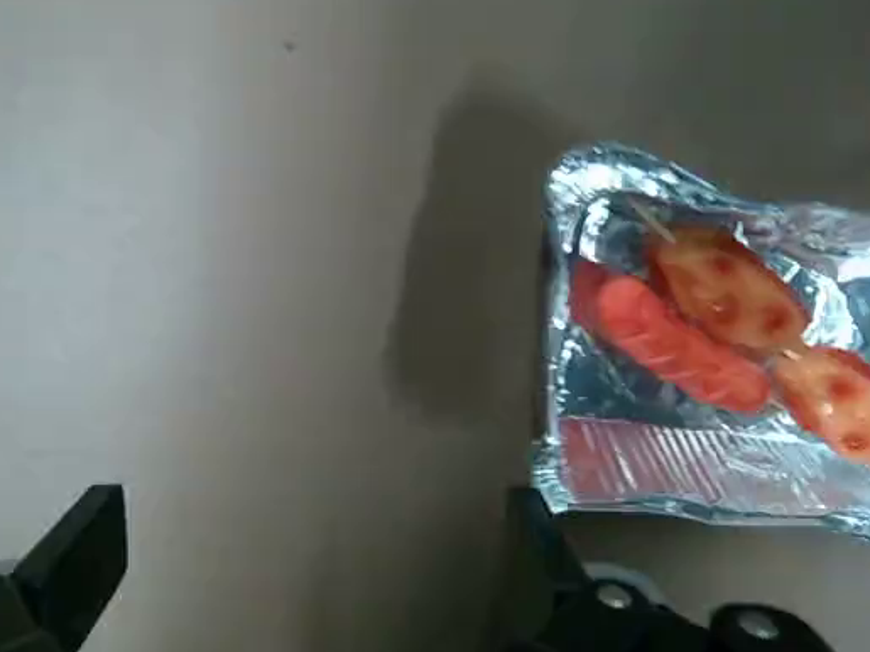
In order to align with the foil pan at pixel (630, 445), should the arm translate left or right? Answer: Should be right.
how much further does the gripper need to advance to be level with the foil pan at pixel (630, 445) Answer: Still 160 mm.
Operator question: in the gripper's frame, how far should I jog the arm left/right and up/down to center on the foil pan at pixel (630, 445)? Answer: Move the gripper 141 mm to the right and 48 mm down.
